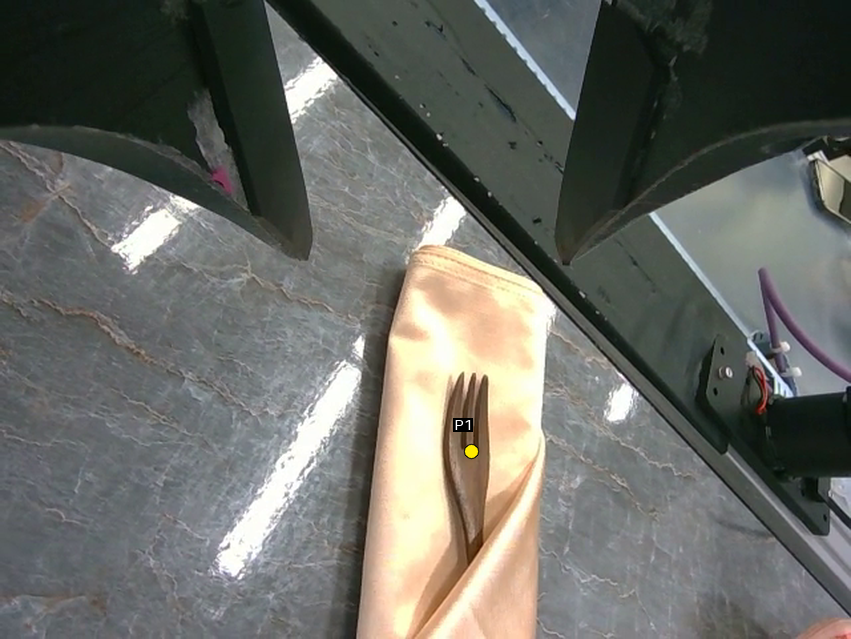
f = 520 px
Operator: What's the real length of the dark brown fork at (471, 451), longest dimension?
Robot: 3.1 in
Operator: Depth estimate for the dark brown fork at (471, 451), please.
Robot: 9.3 in
